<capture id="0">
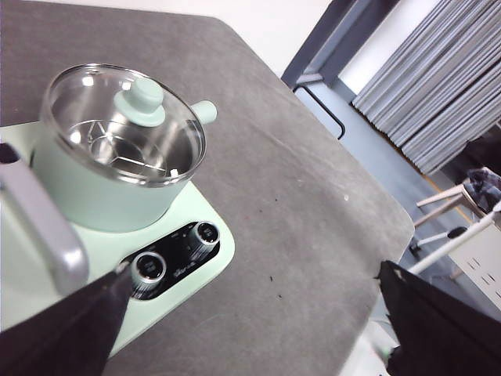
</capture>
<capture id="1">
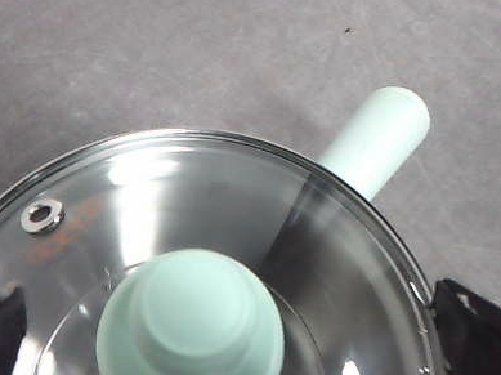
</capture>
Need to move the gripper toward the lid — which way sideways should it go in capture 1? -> right
